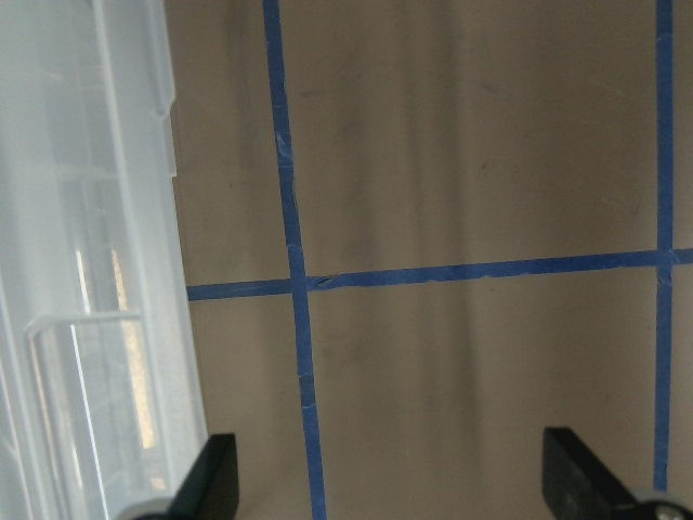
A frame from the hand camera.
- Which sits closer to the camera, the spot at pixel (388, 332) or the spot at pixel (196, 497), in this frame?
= spot at pixel (196, 497)
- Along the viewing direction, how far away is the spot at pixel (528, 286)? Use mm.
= 326
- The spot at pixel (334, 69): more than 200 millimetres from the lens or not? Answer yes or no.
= Yes
